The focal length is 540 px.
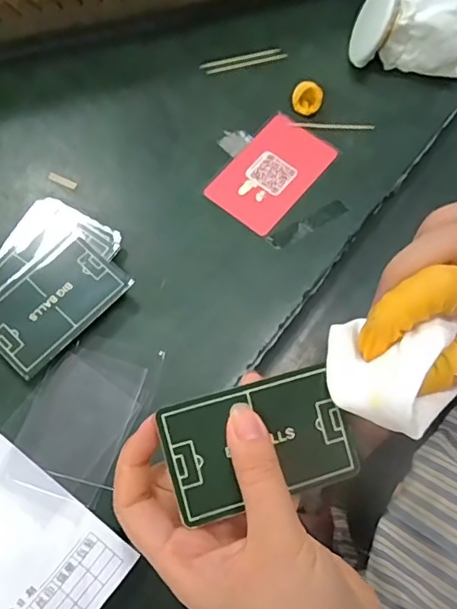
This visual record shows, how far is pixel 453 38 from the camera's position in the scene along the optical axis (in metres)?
0.388

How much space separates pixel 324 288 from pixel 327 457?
152 millimetres

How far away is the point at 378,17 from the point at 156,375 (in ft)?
0.942

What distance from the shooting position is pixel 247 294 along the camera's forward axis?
13.81 inches

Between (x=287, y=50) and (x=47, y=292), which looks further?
(x=287, y=50)

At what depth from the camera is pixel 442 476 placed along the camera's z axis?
33.2 cm

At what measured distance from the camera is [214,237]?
36.4cm

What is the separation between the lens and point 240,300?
0.349m

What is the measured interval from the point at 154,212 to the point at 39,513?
8.06 inches

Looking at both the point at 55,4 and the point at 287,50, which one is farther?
the point at 287,50

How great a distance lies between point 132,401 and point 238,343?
75 mm

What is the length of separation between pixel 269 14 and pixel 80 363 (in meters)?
0.300

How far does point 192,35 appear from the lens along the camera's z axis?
0.430 meters

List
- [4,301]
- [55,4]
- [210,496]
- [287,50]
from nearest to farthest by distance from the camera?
[210,496] → [4,301] → [55,4] → [287,50]

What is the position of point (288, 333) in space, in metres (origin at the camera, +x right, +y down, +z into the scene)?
(0.038, 0.022, 0.355)

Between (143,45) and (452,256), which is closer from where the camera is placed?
(452,256)

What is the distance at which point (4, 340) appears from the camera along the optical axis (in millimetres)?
315

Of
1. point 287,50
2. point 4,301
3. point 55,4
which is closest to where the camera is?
point 4,301

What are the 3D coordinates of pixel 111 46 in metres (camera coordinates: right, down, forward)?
(-0.091, -0.193, 0.425)

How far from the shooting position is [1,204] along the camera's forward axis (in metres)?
0.367

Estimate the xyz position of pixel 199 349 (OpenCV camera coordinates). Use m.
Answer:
(-0.020, 0.030, 0.334)

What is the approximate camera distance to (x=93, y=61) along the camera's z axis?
0.419 meters

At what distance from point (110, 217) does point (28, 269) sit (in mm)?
68
